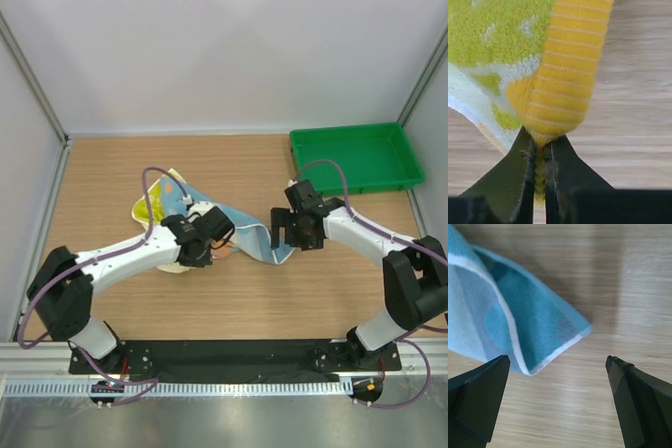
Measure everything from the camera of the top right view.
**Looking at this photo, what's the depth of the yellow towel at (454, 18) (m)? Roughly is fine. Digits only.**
0.16

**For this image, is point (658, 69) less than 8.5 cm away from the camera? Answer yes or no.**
No

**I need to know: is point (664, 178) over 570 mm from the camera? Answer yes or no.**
No

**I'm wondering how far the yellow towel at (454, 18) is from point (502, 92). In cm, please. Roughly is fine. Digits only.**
4

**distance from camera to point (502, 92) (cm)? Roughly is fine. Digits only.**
16

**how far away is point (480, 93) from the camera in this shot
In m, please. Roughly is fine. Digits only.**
0.18

